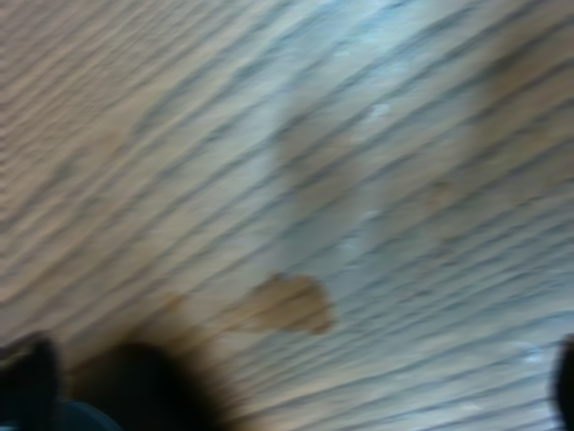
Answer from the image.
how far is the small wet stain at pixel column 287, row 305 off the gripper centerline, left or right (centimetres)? left: 0.7
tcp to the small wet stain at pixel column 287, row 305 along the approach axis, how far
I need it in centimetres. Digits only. 7.9
